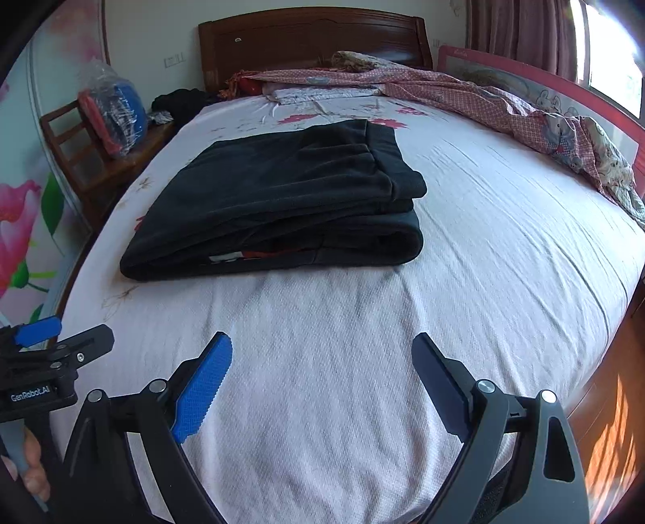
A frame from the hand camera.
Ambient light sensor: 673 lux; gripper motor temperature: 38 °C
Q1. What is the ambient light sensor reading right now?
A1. 673 lux

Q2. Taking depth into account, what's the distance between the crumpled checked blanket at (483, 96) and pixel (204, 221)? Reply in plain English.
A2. The 3D distance between the crumpled checked blanket at (483, 96) and pixel (204, 221) comes to 942 mm.

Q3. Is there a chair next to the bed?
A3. Yes, there is a chair on the left side of the bed.

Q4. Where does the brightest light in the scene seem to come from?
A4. A window at the upper right

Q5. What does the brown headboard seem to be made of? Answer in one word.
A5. Wood

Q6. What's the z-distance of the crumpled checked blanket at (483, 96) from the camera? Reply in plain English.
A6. The picture puts the crumpled checked blanket at (483, 96) at a depth of 570 mm.

